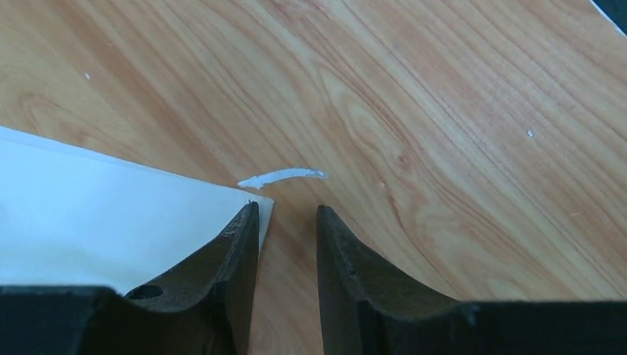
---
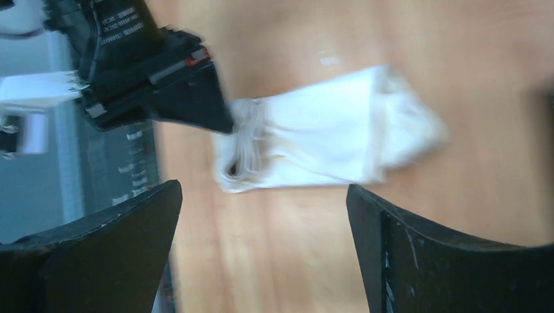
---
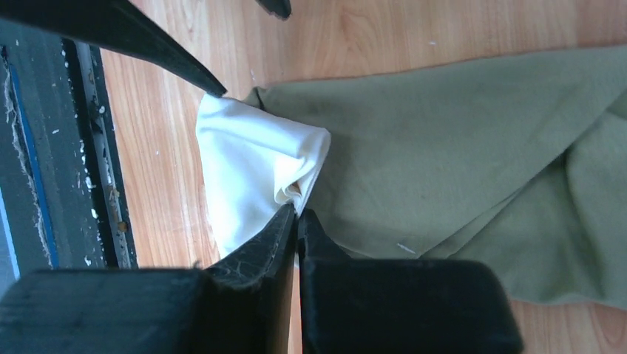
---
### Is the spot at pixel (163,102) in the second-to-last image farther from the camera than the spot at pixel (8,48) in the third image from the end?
Yes

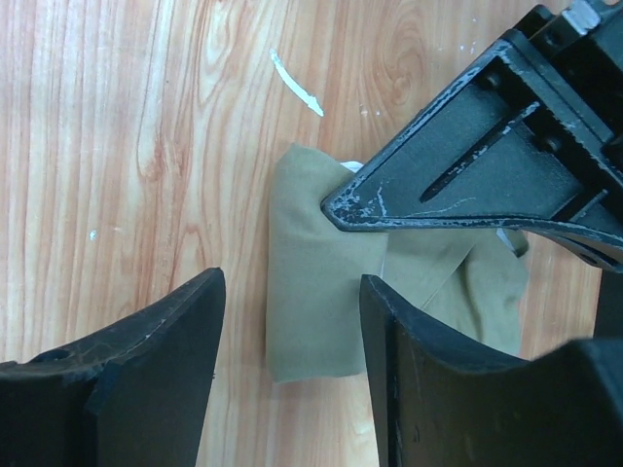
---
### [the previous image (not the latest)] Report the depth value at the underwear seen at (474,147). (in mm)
134

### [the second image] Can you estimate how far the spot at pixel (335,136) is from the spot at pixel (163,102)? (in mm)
153

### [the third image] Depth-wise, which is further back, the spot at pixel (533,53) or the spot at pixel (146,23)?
spot at pixel (533,53)

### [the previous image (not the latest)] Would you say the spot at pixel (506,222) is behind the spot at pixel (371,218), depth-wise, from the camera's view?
No

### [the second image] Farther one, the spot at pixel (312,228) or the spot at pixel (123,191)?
spot at pixel (123,191)

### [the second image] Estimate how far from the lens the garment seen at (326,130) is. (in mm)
269

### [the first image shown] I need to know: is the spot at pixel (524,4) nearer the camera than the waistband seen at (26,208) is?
Yes

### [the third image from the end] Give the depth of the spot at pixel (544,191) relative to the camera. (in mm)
221

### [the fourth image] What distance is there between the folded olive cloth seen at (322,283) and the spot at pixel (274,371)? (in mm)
43

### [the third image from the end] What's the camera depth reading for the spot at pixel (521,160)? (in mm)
226

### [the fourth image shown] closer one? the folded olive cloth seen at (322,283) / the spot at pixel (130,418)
spot at pixel (130,418)

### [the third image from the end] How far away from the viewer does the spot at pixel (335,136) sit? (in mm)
264

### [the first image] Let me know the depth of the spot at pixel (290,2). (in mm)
137

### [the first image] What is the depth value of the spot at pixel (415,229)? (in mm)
150

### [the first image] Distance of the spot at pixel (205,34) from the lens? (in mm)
144

